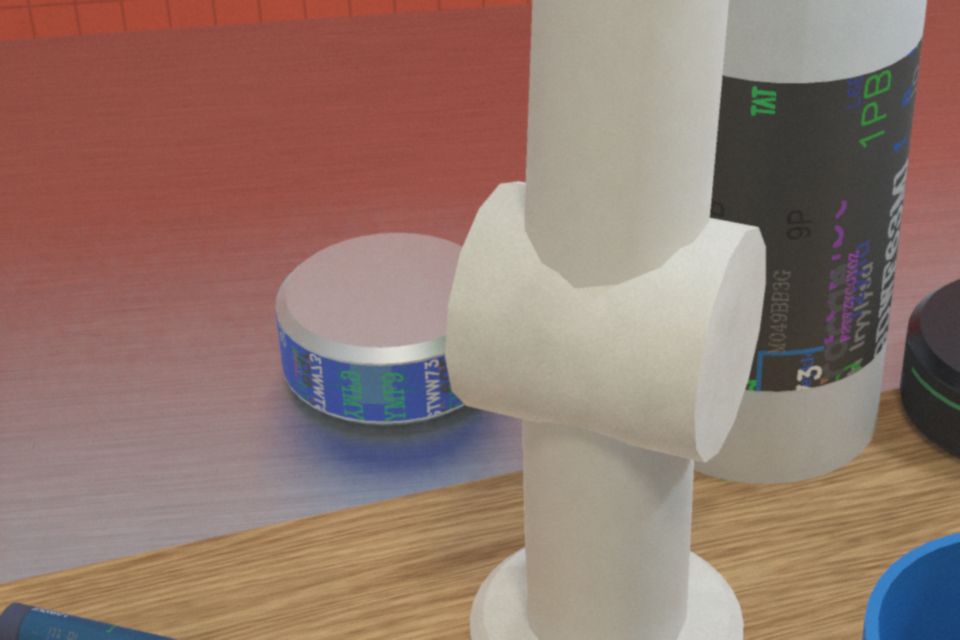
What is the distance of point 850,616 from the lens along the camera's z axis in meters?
0.573

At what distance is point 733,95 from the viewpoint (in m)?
0.547

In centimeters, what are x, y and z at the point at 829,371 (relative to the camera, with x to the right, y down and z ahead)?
(11.7, 1.7, 60.4)

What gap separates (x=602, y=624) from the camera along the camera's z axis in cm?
50.1

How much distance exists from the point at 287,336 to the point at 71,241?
160mm

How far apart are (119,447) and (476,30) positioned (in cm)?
36.1

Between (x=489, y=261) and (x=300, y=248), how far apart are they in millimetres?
323

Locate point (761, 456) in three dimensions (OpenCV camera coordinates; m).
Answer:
(0.097, 0.047, 0.621)

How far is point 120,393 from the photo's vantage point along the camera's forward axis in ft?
2.244

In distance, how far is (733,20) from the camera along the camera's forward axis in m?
0.533

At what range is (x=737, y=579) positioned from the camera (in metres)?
0.589

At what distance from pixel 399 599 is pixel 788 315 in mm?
156

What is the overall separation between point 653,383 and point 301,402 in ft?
0.861

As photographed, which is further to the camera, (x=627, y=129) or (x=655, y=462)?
(x=655, y=462)

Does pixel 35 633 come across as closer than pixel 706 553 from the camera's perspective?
Yes

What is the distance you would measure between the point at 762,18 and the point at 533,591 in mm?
179

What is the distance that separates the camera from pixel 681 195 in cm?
43.4

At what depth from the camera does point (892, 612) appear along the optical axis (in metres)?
0.433

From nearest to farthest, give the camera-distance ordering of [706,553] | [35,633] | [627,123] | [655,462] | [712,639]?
[627,123] < [655,462] < [712,639] < [35,633] < [706,553]

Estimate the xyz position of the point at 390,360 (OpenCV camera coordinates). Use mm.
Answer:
(-32, 14, 642)

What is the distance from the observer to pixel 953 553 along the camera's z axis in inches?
17.20

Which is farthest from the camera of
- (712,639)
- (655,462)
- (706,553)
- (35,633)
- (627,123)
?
(706,553)
